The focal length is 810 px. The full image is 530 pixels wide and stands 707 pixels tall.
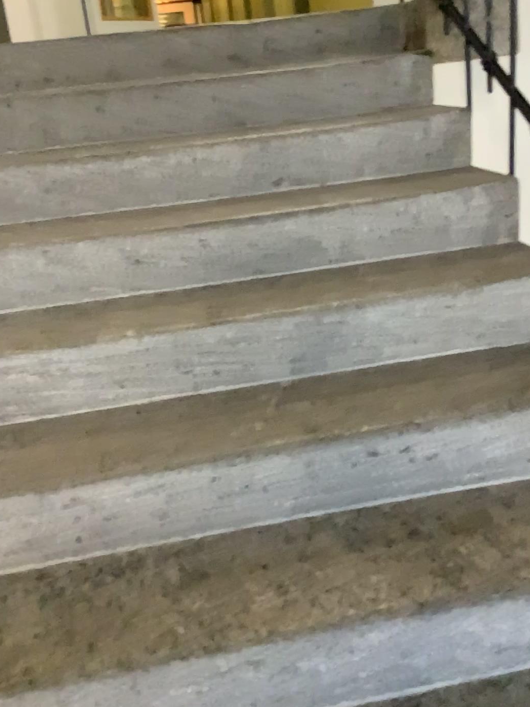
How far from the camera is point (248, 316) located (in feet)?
5.47

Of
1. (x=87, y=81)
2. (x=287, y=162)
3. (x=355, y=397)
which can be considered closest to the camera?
(x=355, y=397)

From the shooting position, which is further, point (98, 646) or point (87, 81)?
point (87, 81)

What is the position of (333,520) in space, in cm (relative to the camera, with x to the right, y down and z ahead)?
(12, 30, 144)

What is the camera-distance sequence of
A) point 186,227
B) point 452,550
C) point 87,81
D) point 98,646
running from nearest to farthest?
point 98,646 < point 452,550 < point 186,227 < point 87,81

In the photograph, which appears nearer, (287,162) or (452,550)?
(452,550)

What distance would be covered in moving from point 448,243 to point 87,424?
97 cm

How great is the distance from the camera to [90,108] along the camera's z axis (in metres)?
2.35

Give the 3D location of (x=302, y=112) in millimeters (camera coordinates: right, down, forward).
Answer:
(112, -716, 2396)

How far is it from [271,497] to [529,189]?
1.66 meters

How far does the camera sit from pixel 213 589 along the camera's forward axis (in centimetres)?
129

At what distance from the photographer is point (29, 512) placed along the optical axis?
1384 millimetres

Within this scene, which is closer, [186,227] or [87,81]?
[186,227]

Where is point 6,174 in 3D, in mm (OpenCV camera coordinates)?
(-658, -457, 2084)

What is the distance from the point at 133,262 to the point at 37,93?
34.8 inches

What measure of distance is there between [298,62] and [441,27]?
46 centimetres

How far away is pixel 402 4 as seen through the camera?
2.52 m

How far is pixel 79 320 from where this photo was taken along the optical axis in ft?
5.74

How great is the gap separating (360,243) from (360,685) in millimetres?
1045

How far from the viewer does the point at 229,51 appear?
8.46ft

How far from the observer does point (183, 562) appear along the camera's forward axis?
4.48 feet

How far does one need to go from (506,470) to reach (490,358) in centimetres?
28

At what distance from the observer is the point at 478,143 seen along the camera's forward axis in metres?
2.25
